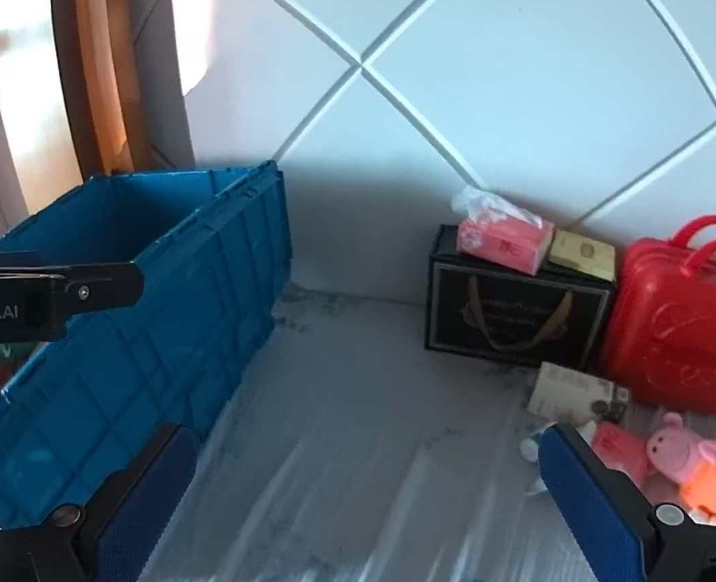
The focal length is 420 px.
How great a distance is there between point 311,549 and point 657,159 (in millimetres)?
735

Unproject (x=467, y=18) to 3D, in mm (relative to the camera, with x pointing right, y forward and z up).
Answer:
(155, 497, 396)

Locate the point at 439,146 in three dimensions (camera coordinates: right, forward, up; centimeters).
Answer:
(12.7, 62.7, 22.9)

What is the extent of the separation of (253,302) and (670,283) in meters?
0.56

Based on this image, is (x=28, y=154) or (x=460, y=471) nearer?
(x=460, y=471)

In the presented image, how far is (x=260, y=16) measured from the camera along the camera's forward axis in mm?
577

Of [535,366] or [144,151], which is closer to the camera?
[535,366]

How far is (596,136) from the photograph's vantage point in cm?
52.9

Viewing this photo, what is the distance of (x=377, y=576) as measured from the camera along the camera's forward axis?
0.38 meters

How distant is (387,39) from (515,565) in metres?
0.73

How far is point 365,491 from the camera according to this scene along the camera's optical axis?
0.48m

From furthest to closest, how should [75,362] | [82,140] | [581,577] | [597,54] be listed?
[82,140], [597,54], [581,577], [75,362]

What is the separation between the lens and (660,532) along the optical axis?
56 millimetres

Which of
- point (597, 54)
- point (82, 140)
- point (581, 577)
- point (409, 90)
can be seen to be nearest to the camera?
point (581, 577)

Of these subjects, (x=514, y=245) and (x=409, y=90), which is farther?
(x=409, y=90)

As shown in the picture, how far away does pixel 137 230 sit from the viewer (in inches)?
29.21

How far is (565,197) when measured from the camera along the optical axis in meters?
0.60

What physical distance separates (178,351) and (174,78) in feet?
1.90

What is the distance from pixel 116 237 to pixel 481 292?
0.69 meters

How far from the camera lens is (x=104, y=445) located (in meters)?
0.30

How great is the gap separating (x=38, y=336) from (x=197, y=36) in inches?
29.09

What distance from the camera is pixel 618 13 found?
16.22 inches

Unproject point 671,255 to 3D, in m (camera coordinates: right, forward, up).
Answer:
(0.428, 0.453, 0.053)
